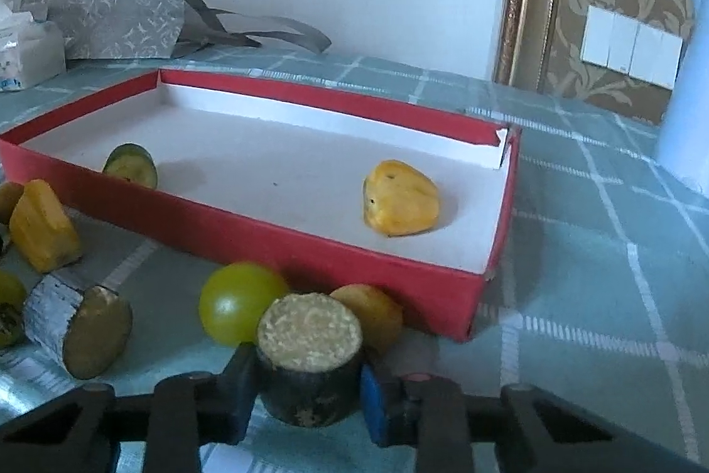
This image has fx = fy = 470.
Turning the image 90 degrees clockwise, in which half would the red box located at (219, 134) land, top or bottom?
Top
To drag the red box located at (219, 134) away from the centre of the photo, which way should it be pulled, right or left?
Left
